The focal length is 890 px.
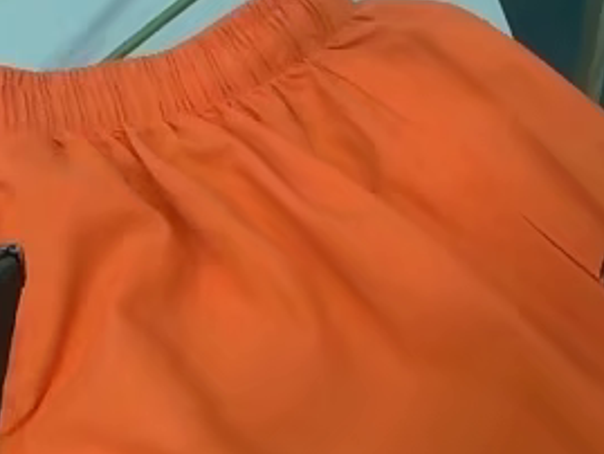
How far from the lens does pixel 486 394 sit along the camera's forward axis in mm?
225

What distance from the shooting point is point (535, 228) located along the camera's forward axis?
25.0cm

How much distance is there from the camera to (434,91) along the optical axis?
0.27m

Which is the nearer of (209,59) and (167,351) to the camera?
(167,351)

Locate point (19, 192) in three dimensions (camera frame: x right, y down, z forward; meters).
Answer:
(-0.087, -0.011, 0.267)

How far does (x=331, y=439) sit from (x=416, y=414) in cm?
2.2

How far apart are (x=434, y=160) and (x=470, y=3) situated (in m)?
0.10

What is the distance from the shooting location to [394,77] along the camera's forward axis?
282mm

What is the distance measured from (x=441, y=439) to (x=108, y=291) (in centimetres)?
9.6

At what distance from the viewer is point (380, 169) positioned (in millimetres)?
263

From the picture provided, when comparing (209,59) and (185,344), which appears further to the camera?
(209,59)

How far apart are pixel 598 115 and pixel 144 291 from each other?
13.4 centimetres

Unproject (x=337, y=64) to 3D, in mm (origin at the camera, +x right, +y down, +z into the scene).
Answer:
(11, -53, 290)

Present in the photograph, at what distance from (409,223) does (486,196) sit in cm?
2.4

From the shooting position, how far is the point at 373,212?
251mm

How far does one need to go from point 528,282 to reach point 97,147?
0.453ft

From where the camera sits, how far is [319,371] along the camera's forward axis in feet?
0.76

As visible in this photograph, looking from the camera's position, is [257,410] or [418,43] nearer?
[257,410]

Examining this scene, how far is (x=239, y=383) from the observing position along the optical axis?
0.756 feet

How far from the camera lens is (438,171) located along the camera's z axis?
260 millimetres

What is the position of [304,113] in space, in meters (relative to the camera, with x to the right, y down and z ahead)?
(0.000, -0.036, 0.283)
